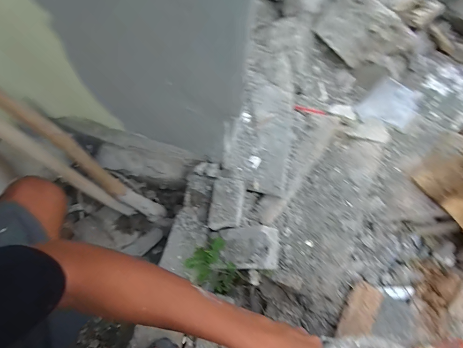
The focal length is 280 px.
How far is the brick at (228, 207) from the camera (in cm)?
73.0
